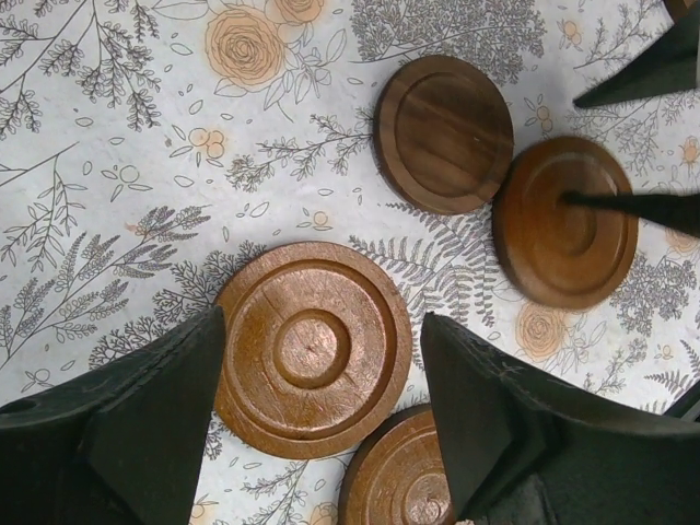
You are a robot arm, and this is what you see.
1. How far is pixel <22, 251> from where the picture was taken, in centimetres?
19.7 centimetres
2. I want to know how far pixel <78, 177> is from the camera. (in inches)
8.1 inches
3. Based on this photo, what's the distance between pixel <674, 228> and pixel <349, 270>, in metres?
0.152 metres
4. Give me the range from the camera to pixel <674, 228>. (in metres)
0.219 metres
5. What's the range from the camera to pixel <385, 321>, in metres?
0.251 metres
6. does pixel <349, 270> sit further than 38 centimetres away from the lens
No
